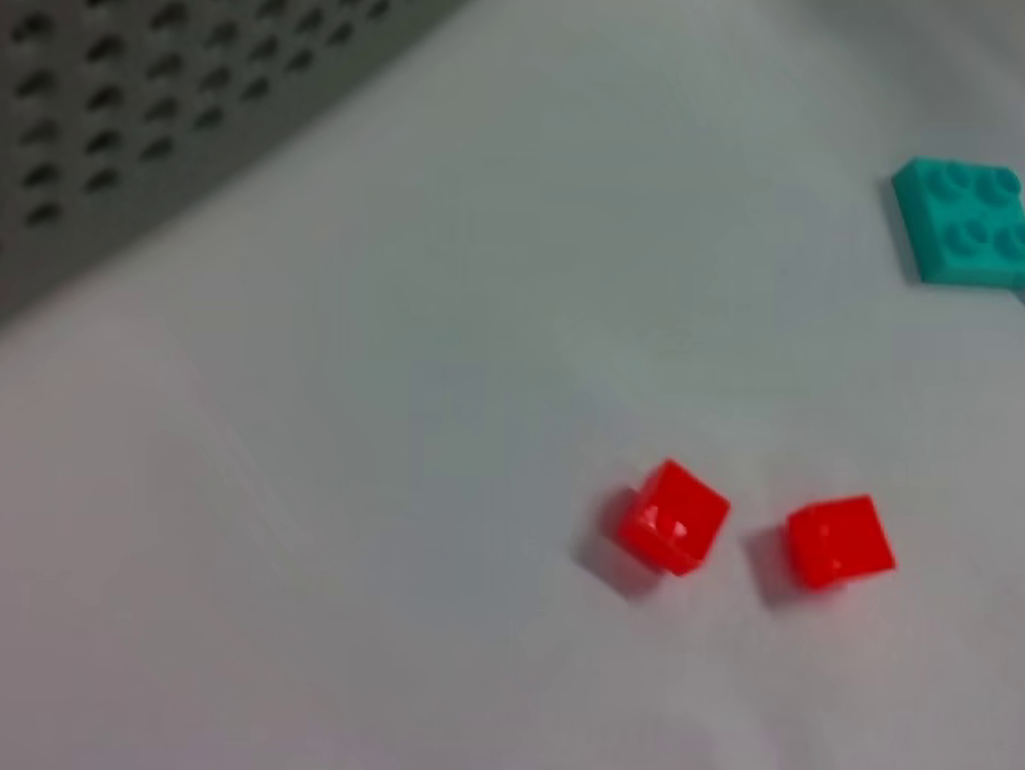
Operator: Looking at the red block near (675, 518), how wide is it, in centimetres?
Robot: It measures about 1.8 cm.
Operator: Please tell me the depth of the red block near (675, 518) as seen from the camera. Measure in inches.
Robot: 8.4 in, roughly.
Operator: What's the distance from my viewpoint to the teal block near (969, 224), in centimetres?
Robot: Estimated at 27.7 cm.
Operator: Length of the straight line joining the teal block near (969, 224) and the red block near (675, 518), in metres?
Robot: It comes to 0.121 m.
